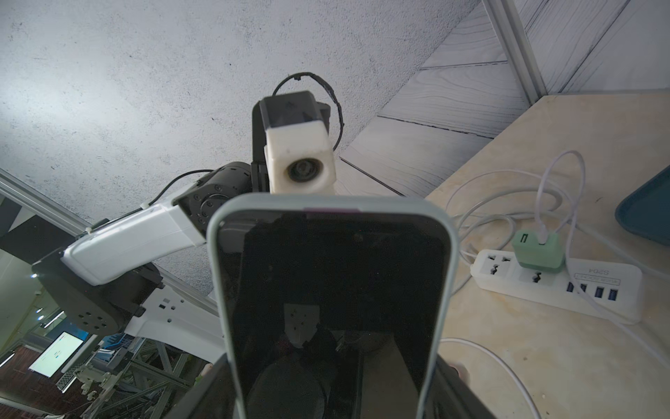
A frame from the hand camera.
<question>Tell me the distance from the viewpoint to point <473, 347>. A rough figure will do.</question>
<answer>0.32m</answer>
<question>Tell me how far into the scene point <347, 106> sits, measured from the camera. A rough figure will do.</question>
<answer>0.56m</answer>
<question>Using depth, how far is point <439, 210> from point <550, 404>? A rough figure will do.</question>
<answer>0.31m</answer>
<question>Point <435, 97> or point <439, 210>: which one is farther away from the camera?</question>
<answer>point <435, 97></answer>
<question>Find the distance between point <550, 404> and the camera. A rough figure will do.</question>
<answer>0.24m</answer>
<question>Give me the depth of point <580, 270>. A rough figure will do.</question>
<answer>0.26m</answer>
